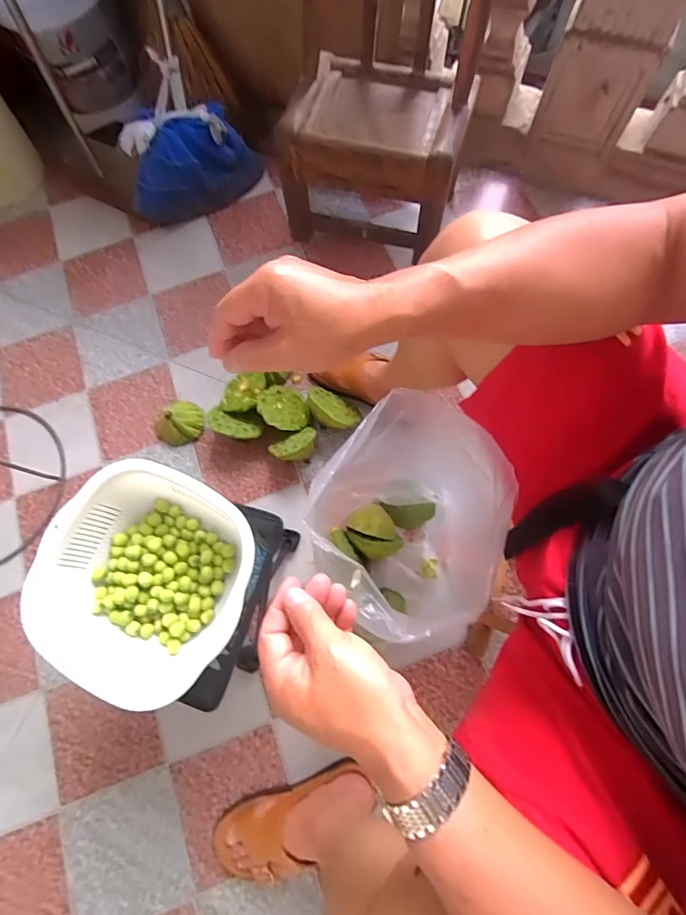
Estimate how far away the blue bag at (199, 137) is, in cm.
96.0
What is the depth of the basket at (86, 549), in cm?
54.3
